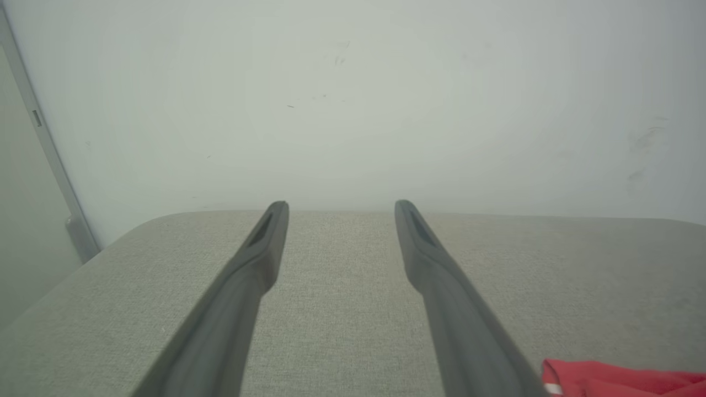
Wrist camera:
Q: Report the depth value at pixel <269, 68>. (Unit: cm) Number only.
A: 56.6
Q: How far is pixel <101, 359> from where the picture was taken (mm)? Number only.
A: 230
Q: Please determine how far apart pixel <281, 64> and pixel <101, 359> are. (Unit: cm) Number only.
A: 53.8
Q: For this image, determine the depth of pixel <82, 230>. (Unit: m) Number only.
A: 0.727
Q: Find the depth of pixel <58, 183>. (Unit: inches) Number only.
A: 25.9
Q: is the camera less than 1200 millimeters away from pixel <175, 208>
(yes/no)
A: Yes.
